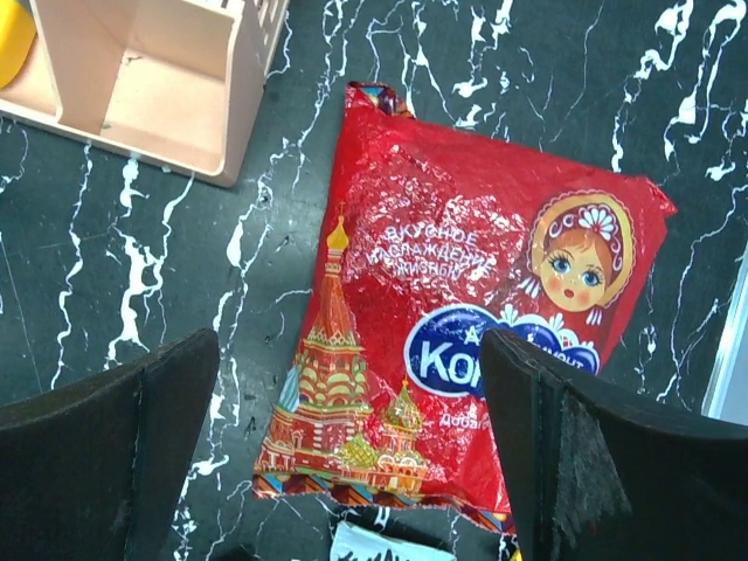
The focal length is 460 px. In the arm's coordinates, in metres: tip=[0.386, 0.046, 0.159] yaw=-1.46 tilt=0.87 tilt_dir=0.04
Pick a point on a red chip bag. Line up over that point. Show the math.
Red chip bag: at (461, 234)
Spot straight below the gripper: (337, 312)
Offset right in the picture: about 0.066 m
Offset up in the picture: about 0.043 m
Picture right, in the arm's axes = (cos(yaw), sin(yaw)) = (cos(-1.46), sin(-1.46)) = (0.111, -0.994)
Picture up, in the arm's axes = (-sin(yaw), cos(yaw)) = (0.994, 0.111)
Move = offset right * picture right + offset up * picture up = 0.066 * (0.111, -0.994) + 0.043 * (0.994, 0.111) = (0.050, -0.061) m
Goal = tip + move = (0.386, 0.046) + (0.050, -0.061) = (0.436, -0.015) m
Distance to move = sqrt(0.050^2 + (-0.061)^2) = 0.079 m
Already lined up (within 0.02 m)? 0.079 >= 0.02, so no
